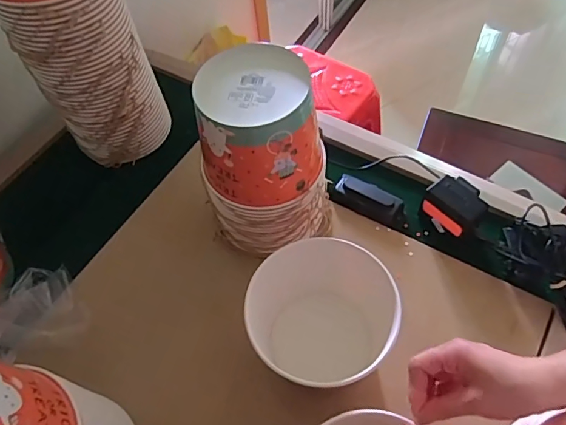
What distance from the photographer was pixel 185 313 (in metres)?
0.62

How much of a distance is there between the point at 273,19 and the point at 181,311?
69.76 inches

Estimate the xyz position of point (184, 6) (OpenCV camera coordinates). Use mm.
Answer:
(-267, -559, 1212)

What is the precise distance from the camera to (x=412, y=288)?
0.61 m

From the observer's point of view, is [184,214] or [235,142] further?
[184,214]

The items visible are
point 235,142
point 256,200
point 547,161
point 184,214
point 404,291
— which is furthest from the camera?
point 547,161

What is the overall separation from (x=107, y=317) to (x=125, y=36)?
39.4cm

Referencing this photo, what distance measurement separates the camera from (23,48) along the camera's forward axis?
58.8cm

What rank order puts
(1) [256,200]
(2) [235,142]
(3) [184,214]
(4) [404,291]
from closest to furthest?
1. (2) [235,142]
2. (1) [256,200]
3. (4) [404,291]
4. (3) [184,214]

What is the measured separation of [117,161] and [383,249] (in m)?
0.47

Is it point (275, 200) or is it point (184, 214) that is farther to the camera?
point (184, 214)

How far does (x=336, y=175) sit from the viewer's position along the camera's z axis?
2.354 ft

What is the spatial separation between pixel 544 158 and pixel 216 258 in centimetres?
92.8

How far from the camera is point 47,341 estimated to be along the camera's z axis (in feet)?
1.93

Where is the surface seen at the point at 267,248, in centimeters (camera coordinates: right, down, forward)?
(-2.3, 5.2, 64.5)

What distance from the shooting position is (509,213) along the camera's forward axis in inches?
26.34

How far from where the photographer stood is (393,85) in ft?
7.59

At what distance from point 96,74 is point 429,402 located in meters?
0.58

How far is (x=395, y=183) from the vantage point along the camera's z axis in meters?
0.72

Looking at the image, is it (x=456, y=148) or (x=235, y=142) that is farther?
(x=456, y=148)

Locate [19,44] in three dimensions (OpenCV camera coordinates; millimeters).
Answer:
(-349, -223, 587)

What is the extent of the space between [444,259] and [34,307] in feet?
1.87

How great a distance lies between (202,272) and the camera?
2.155 ft
